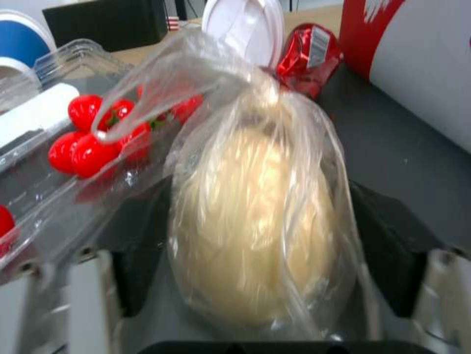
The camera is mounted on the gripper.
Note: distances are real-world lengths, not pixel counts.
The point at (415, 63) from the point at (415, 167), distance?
I get 5.5 cm.
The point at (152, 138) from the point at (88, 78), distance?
I get 13.6 cm.
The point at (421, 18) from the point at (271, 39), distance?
I get 12.2 cm.
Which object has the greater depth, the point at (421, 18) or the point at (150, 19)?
Looks like the point at (150, 19).
